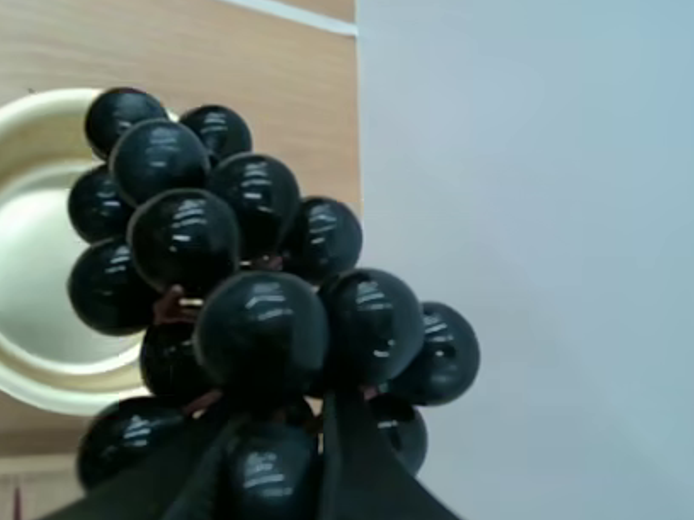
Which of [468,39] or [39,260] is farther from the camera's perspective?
[468,39]

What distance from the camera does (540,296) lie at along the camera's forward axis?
35.6 centimetres

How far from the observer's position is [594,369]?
0.32 meters

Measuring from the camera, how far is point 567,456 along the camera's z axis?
1.089 feet

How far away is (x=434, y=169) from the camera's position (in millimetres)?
443

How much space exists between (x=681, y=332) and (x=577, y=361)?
5.9 cm

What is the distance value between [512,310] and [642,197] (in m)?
0.10

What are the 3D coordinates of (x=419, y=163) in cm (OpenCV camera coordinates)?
(5.1, -6.7, 45.8)

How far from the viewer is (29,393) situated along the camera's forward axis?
30.6cm

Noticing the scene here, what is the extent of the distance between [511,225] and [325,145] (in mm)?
183

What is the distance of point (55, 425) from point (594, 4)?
373mm

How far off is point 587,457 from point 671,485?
44mm

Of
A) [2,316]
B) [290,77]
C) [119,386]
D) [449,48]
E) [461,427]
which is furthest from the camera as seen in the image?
[290,77]

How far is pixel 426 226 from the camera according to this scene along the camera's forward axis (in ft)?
1.46

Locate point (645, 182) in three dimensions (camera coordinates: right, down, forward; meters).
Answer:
(0.141, -0.037, 0.306)

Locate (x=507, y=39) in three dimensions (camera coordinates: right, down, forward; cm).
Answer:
(9.8, -13.4, 39.3)

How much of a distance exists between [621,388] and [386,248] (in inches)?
8.33

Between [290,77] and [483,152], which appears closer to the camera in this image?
[483,152]

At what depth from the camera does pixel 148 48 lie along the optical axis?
44.1 centimetres

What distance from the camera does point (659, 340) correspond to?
29.4 cm

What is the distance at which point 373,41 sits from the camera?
523 mm

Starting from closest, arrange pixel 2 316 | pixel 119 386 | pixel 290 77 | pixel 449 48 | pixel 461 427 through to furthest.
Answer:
pixel 119 386 → pixel 2 316 → pixel 461 427 → pixel 449 48 → pixel 290 77

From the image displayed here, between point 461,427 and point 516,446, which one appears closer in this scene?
point 516,446
